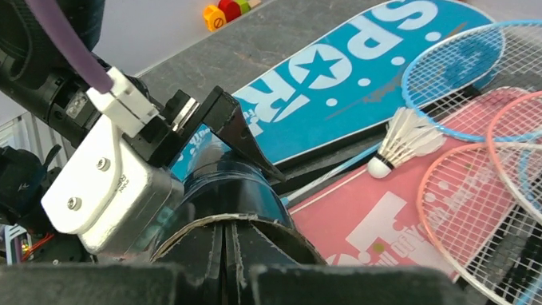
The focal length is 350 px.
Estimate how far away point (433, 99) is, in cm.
46.4
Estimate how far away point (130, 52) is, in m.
0.745
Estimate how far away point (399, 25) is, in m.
0.571
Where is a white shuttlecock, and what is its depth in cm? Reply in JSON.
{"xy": [415, 138], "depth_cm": 39.4}
